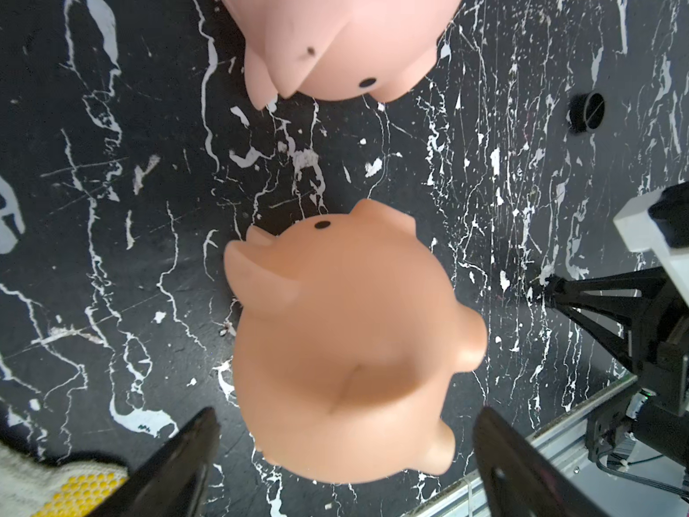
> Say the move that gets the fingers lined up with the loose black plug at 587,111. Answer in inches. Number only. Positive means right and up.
9, 3
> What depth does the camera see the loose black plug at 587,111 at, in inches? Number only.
10
